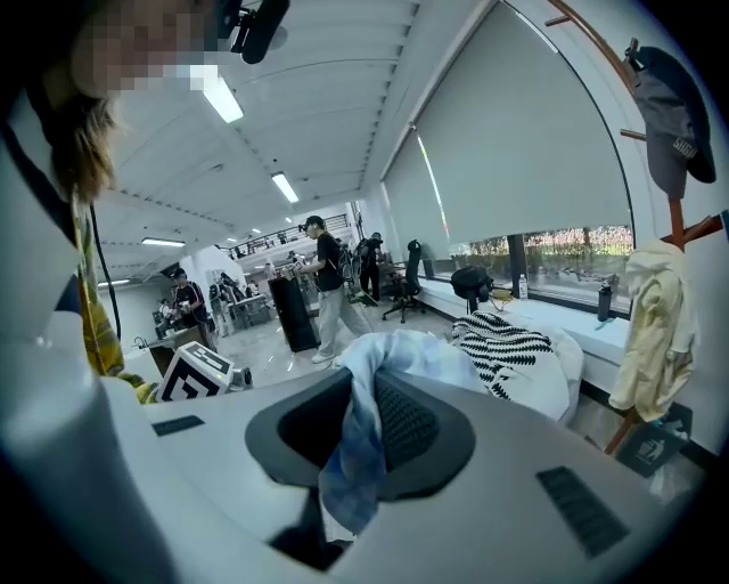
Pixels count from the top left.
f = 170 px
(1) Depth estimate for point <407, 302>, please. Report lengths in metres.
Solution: 2.762 metres.
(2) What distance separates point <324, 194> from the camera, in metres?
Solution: 3.885 metres.
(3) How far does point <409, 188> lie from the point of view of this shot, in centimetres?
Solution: 241.2 centimetres or so.
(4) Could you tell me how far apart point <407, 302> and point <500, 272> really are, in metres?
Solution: It comes to 1.549 metres.
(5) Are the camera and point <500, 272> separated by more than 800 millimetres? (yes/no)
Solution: Yes
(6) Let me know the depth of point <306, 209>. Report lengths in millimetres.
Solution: Estimated at 4096 millimetres.
